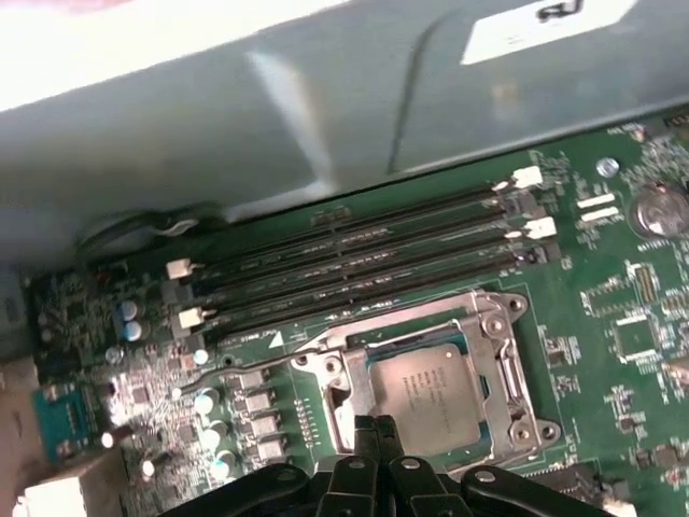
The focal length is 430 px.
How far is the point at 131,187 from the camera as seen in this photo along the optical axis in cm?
12.0

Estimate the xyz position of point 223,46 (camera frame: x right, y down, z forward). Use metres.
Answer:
(-0.018, -0.033, 0.064)

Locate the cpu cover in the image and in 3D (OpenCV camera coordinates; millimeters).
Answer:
(497, 372), at (63, 45, 175)

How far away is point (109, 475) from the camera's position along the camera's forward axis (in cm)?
17.8

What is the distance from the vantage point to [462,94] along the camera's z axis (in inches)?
4.02

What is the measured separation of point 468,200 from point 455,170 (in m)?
0.014

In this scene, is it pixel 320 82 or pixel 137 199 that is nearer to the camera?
pixel 320 82

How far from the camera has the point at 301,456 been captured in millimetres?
185

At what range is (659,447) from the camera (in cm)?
17.7

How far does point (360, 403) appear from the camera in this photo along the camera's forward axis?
0.174 m

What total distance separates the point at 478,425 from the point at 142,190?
0.500 feet

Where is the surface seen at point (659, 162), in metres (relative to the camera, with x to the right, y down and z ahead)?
(0.133, -0.043, 0.179)

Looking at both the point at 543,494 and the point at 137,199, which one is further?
the point at 137,199

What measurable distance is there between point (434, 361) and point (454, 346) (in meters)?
0.010

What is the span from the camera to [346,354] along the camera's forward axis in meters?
0.171

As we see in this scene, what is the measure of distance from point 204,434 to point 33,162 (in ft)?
0.432

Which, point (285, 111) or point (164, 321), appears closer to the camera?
point (285, 111)

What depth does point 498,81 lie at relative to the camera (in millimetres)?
99
